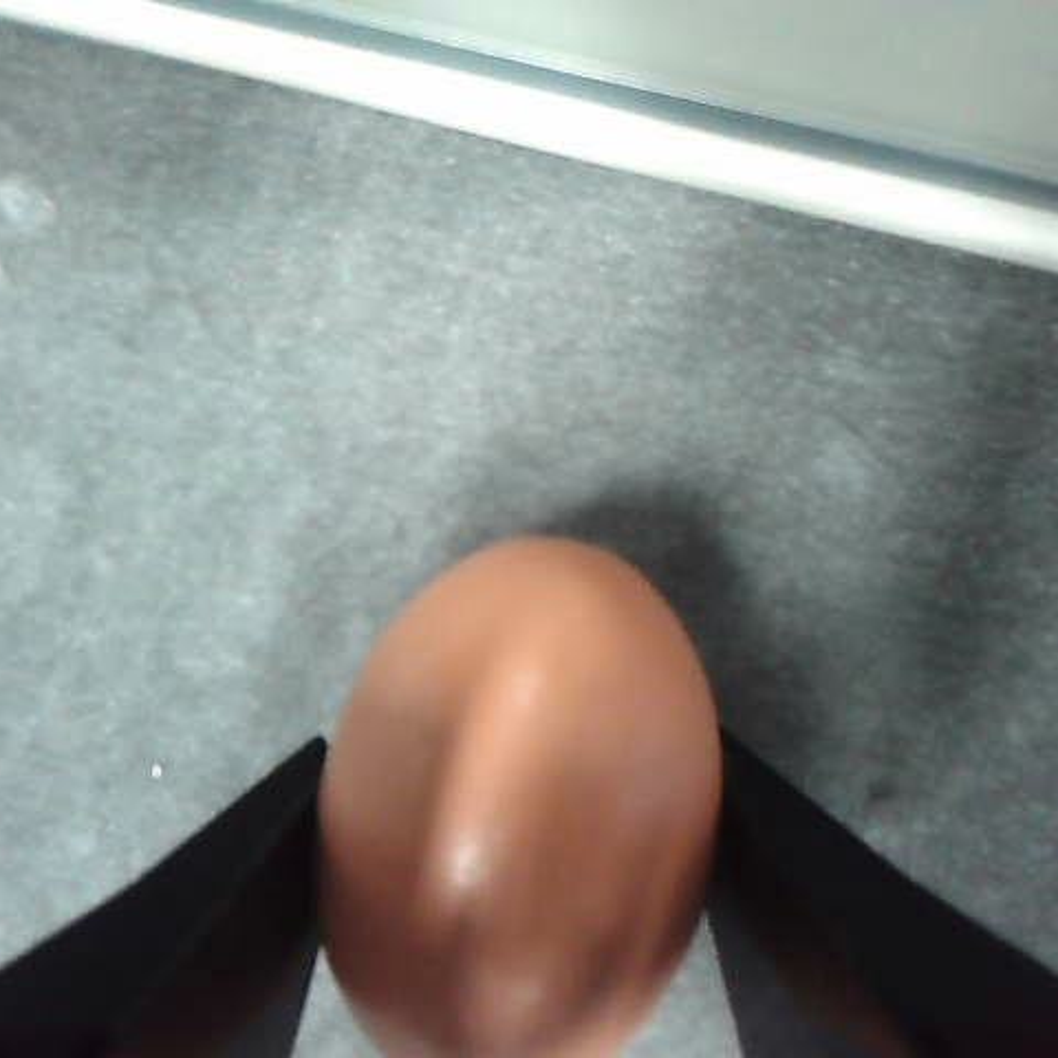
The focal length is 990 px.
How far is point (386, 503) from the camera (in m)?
0.136
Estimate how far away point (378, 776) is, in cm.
9.0
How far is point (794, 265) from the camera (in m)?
0.131
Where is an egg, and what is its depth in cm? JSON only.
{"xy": [521, 792], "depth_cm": 8.5}
